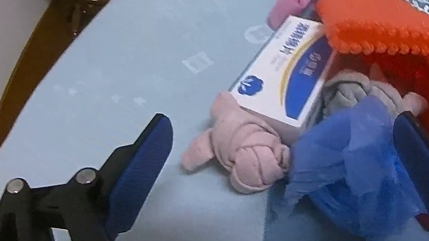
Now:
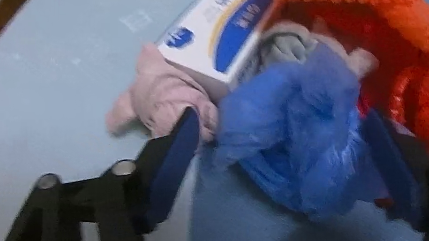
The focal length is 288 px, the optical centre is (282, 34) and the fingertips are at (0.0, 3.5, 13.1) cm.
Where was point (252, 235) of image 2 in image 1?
out of view
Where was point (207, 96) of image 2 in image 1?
[280, 139]
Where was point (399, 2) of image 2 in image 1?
out of view
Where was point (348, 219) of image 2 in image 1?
out of view
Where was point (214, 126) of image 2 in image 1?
[287, 165]
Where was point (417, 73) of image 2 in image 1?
out of view
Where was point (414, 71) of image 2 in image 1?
out of view
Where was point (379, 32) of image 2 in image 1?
[428, 76]
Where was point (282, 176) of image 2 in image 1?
[344, 206]
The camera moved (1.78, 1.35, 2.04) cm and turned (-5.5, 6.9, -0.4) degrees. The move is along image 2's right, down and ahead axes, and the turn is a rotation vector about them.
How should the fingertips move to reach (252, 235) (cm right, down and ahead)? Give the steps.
In image 1: out of view, so can't triangulate
Depth by eye ≈ 11.2 cm
Right of the camera ≈ -1.5 cm
Down from the camera ≈ 9.6 cm
Offset = (right, down, depth) - fingertips = (-1.5, 9.6, 11.2) - (0.0, 3.5, 13.1) = (-1.5, 6.1, -1.9) cm
Is that point where the fingertips would close? no
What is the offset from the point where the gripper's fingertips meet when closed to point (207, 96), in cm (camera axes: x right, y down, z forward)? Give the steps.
In image 1: (280, 139)
Lens distortion: too large to triangulate
Depth by eye ≈ 15.0 cm
Right of the camera ≈ -4.1 cm
Down from the camera ≈ 3.4 cm
Offset = (right, down, depth) - fingertips = (-4.1, 3.4, 15.0) - (0.0, 3.5, 13.1) = (-4.1, -0.1, 1.9) cm
Is that point where the fingertips would close? no
